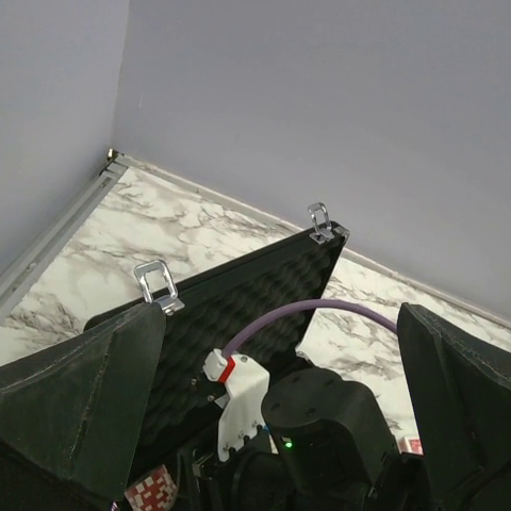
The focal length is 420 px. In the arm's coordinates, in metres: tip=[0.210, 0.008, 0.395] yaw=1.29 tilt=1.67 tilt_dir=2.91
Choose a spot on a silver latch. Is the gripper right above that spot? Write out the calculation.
Silver latch: pixel (170, 302)
Spot straight below the gripper: below the picture
Error right in the picture ≈ -0.031 m
Error up in the picture ≈ 0.103 m
Picture right, in the arm's axes = (cos(yaw), sin(yaw)) = (cos(1.29), sin(1.29)) = (0.277, 0.961)
Picture up, in the arm's axes = (-sin(yaw), cos(yaw)) = (-0.961, 0.277)
Move = error right × picture right + error up × picture up = -0.031 × (0.277, 0.961) + 0.103 × (-0.961, 0.277) = (-0.108, -0.001) m
Target = tip + move = (0.210, 0.008) + (-0.108, -0.001) = (0.102, 0.007) m
Length of the move = √((-0.108)² + (-0.001)²) = 0.108 m
Lined up (within 0.02 m)? 0.108 ≥ 0.02, so no
